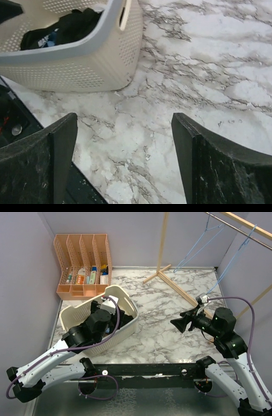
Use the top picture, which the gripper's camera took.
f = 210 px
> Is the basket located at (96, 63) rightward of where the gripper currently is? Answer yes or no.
No
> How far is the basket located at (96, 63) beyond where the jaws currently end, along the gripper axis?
7.4 inches
